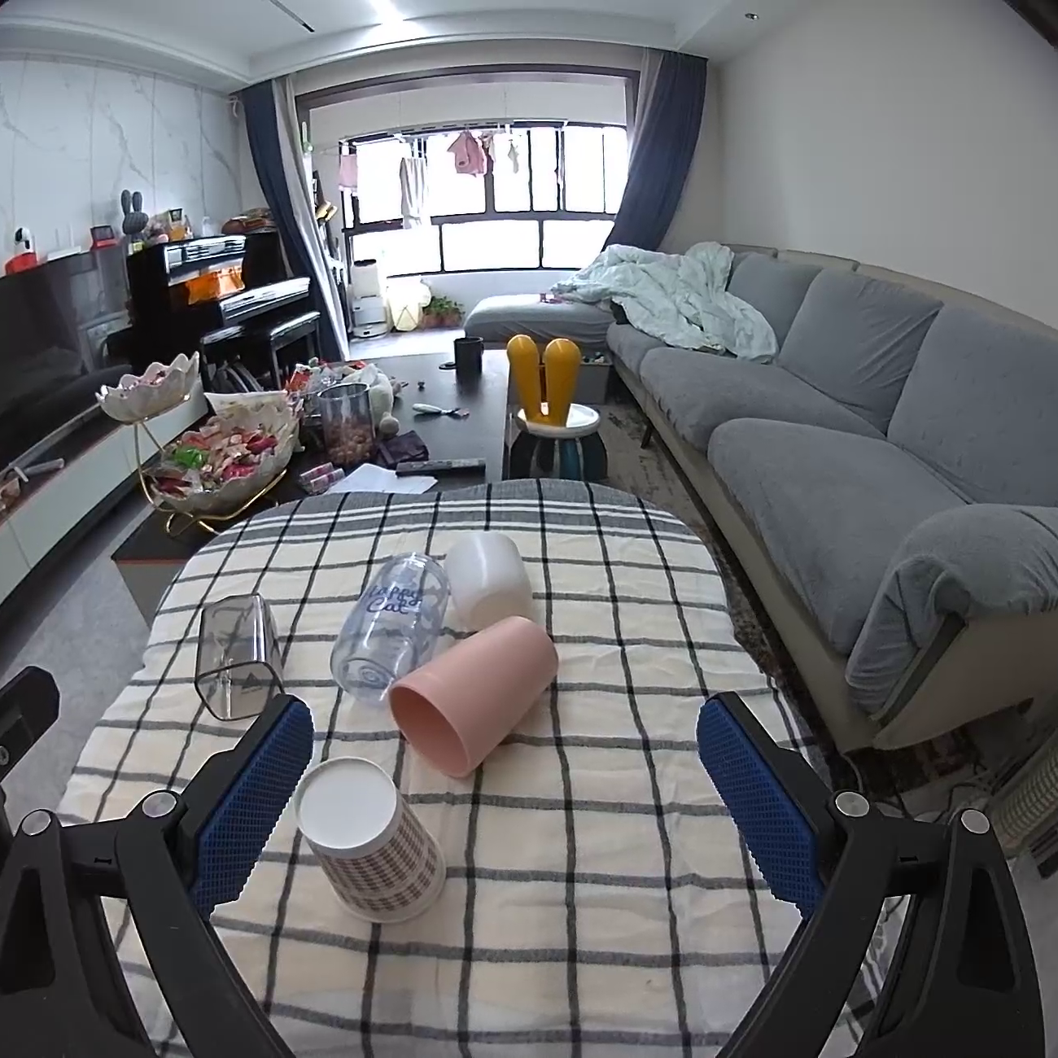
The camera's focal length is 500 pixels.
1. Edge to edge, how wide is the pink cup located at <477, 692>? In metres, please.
0.070 m.
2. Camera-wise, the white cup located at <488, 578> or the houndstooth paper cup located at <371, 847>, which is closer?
The houndstooth paper cup.
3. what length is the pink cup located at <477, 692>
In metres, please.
0.125 m.
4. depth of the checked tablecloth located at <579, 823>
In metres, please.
0.290 m.
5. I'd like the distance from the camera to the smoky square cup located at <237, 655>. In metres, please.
0.338 m.
